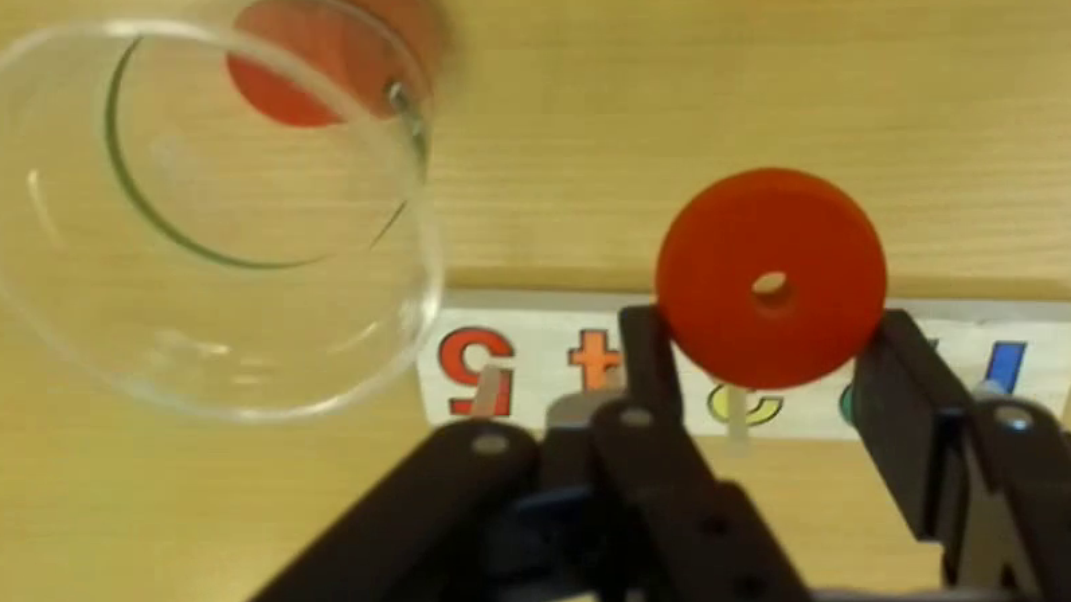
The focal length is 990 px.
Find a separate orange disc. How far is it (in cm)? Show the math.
Pixel: (773, 274)
Endpoints: (670, 329), (872, 228)
Size in pixels = √((872 − 670)² + (329 − 228)²) = 226 px
True size ≈ 3.5 cm
Distance from the camera = focal length × true size / size in pixels = 990 × 3.5 / 226 = 15.3 cm
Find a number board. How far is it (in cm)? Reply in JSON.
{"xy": [534, 331], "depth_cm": 32.9}
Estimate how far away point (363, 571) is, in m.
0.10
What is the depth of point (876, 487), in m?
0.36
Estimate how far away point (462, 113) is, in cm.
29.6
